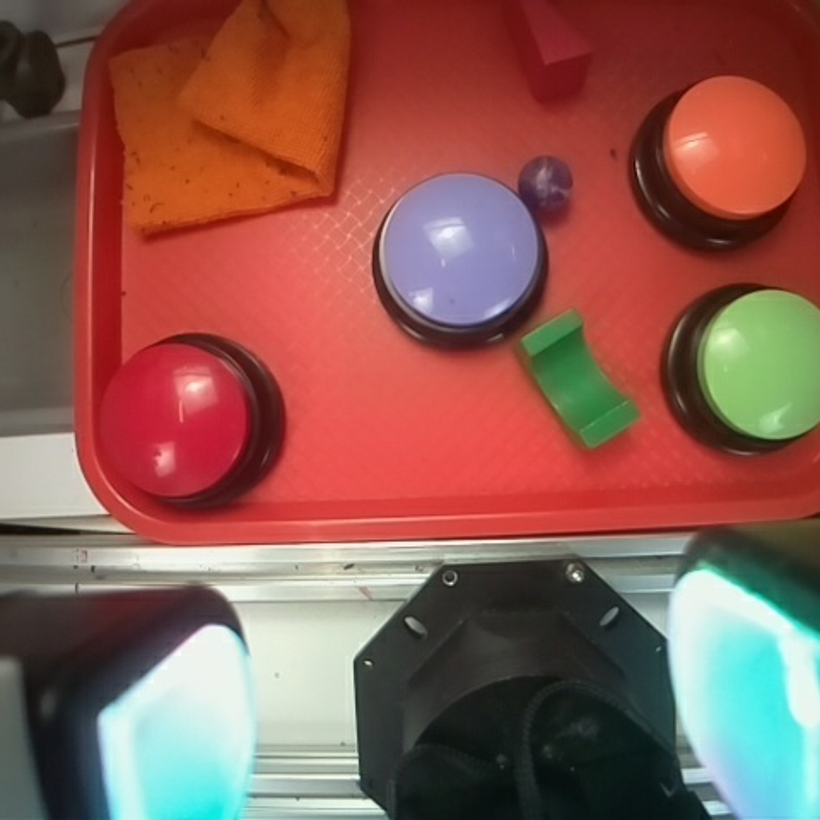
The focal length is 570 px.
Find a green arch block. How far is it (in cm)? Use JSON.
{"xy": [578, 380], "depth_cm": 28.1}
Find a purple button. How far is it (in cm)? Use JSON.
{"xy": [460, 253], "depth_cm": 25.8}
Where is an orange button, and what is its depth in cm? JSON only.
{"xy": [733, 146], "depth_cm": 26.0}
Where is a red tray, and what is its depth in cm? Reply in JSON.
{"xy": [443, 497], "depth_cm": 28.5}
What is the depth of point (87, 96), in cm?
27.9
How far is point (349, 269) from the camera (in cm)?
28.9
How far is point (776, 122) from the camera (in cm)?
26.2
